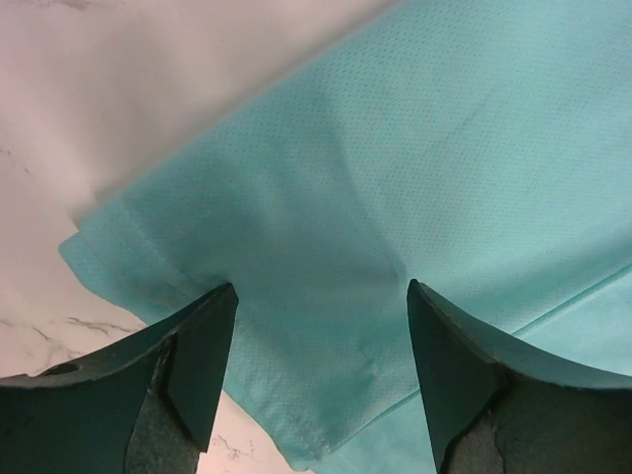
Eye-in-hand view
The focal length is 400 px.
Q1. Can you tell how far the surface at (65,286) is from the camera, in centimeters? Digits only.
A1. 14.7

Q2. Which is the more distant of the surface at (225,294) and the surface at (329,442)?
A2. surface at (329,442)

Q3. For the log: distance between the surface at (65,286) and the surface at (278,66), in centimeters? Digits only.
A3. 11.0

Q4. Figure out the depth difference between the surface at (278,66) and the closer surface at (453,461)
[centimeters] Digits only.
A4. 2.5

